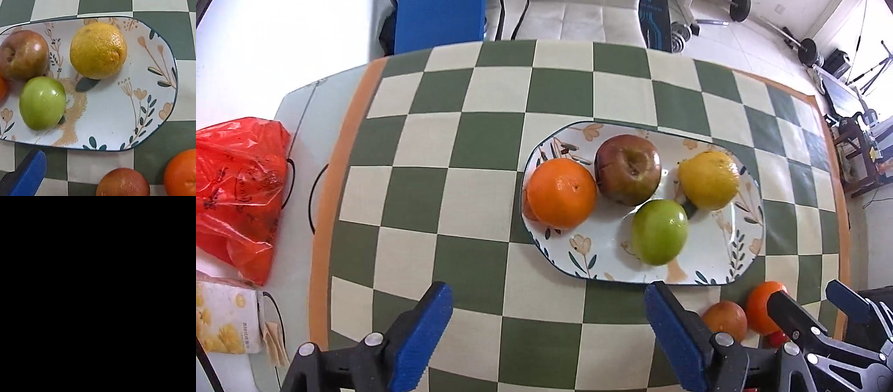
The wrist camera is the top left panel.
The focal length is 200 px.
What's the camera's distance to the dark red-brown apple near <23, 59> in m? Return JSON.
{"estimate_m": 0.201}
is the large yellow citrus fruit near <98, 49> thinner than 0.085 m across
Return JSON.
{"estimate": true}
